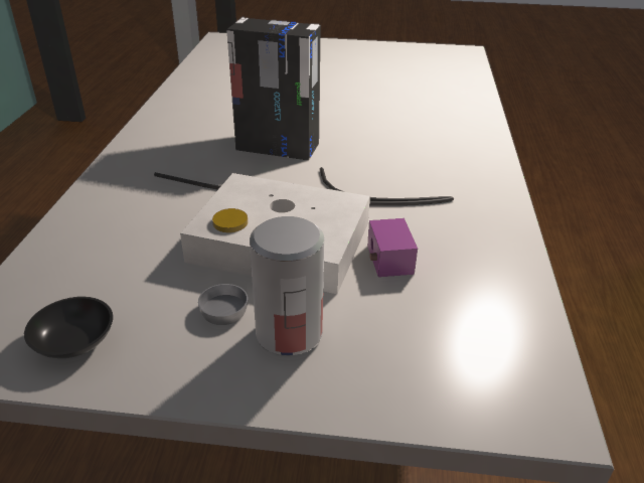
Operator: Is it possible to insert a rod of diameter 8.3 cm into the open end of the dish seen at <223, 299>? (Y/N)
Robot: N
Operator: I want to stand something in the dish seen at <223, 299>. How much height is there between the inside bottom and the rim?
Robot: about 1.2 cm
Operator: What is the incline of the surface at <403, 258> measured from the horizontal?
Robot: about 90°
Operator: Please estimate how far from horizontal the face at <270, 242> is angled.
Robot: about 0°
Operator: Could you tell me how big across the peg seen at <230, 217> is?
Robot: about 4.0 cm
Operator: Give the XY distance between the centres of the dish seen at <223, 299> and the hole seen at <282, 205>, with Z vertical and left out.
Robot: about 15.0 cm
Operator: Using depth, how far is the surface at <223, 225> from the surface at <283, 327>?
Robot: about 17.0 cm
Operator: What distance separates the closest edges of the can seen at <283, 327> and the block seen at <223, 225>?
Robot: about 4.1 cm
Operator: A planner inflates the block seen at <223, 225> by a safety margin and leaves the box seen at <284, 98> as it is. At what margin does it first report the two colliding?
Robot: about 13.4 cm
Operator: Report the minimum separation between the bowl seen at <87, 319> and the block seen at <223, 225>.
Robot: about 11.2 cm
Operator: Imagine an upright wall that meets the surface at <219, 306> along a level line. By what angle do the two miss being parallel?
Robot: about 90°
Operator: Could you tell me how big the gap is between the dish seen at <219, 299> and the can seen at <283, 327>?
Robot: about 1.9 cm
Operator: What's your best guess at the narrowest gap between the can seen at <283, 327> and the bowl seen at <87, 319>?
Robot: about 13.7 cm
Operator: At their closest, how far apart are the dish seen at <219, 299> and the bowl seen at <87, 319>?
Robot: about 8.2 cm
